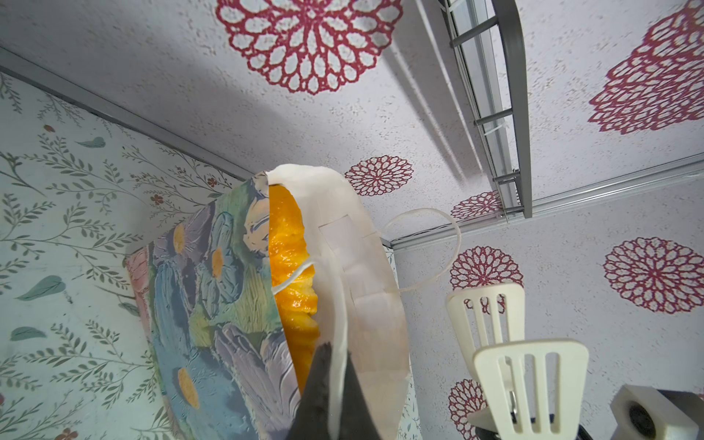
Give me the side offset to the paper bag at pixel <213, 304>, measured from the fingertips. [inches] left by 3 in
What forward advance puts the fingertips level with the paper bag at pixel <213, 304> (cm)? 7 cm
